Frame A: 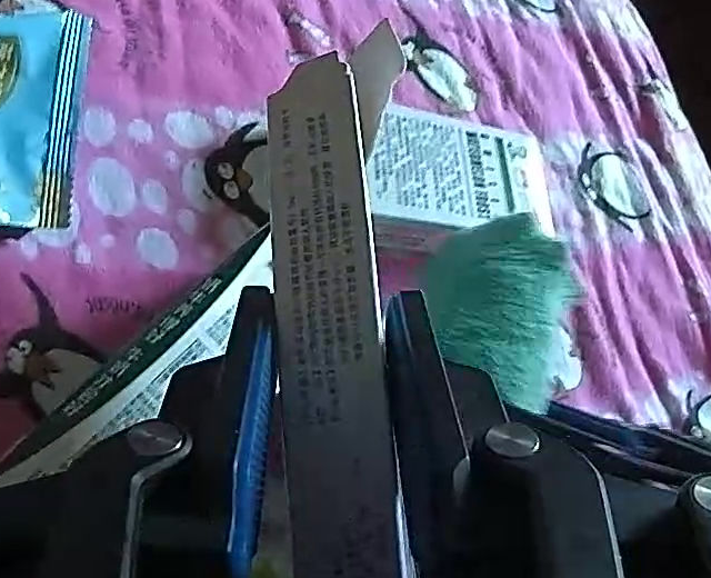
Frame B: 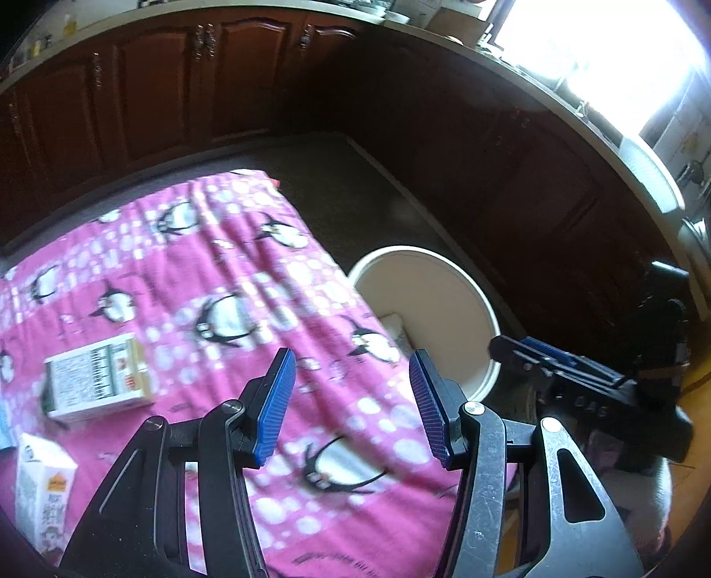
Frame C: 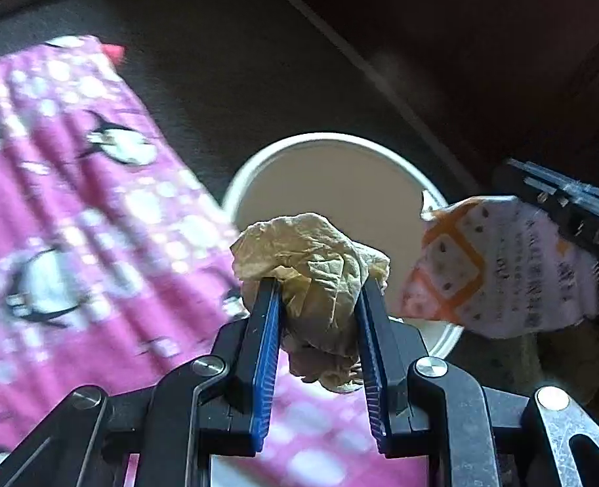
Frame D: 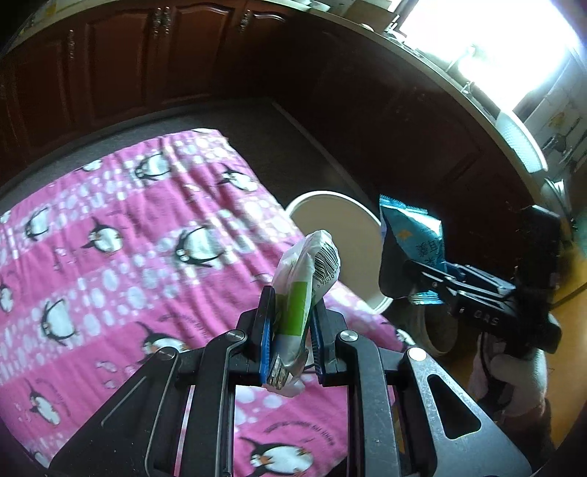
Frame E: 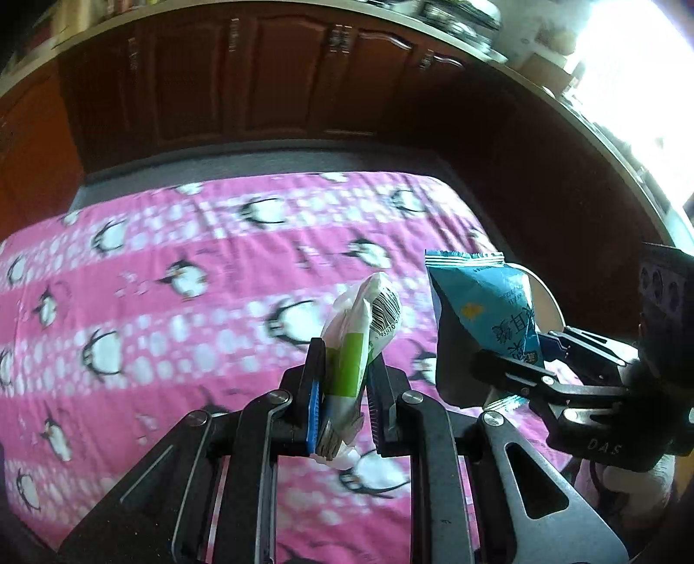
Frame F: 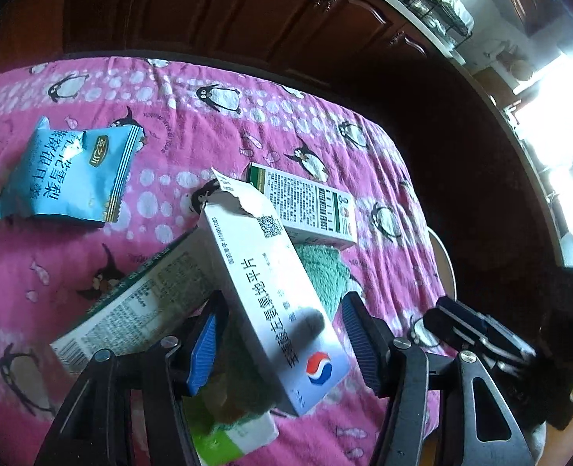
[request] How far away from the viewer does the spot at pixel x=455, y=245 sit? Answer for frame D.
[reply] Approximately 888 millimetres
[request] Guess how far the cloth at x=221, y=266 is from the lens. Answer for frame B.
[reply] Approximately 234 millimetres
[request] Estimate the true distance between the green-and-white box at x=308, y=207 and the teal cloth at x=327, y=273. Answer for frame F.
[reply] Approximately 58 millimetres
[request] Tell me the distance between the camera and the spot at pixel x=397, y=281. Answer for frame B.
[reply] Approximately 493 millimetres
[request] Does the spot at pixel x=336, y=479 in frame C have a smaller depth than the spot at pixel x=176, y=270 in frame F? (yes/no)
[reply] No
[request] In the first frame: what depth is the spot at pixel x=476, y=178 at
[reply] Approximately 272 millimetres
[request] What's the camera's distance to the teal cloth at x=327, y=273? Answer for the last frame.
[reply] Approximately 165 millimetres
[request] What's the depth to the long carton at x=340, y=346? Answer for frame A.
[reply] Approximately 111 millimetres
